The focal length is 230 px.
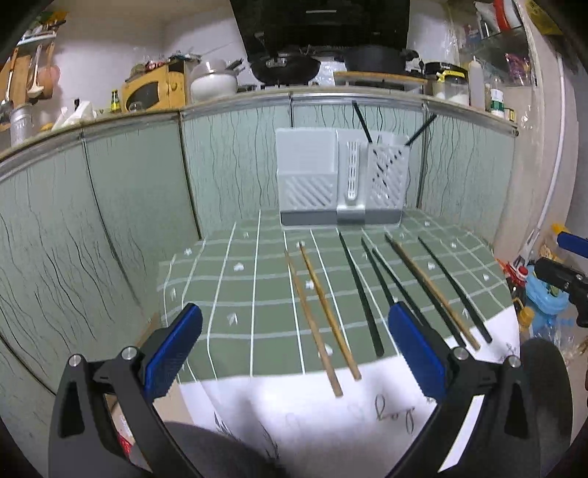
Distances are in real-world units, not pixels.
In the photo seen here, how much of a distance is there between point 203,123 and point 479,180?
1045 mm

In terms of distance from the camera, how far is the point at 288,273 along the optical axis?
311mm

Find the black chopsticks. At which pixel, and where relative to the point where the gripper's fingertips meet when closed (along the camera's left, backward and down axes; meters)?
(385,288), offset (-0.118, -0.140, 0.023)

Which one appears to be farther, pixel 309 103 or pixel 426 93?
pixel 426 93

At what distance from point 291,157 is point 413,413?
0.392m

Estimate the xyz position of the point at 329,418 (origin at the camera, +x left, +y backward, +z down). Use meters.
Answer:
(-0.029, -0.142, 0.143)

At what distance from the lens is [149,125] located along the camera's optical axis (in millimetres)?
571

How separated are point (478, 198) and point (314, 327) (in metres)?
0.826

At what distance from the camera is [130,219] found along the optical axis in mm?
564

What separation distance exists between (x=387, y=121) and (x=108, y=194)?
86.8cm

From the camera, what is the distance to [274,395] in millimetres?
164

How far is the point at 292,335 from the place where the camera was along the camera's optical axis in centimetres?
22.2

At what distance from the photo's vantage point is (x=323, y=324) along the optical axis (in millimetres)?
233

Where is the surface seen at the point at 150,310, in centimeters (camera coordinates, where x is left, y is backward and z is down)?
(50.6, -65.9, 23.5)

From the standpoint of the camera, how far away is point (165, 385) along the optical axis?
6.2cm

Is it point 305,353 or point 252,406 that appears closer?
point 252,406

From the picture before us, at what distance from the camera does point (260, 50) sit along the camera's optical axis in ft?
2.968

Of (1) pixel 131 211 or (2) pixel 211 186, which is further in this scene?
(2) pixel 211 186
